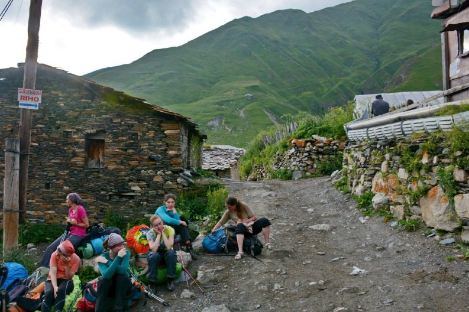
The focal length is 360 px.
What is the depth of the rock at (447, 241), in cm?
564.8
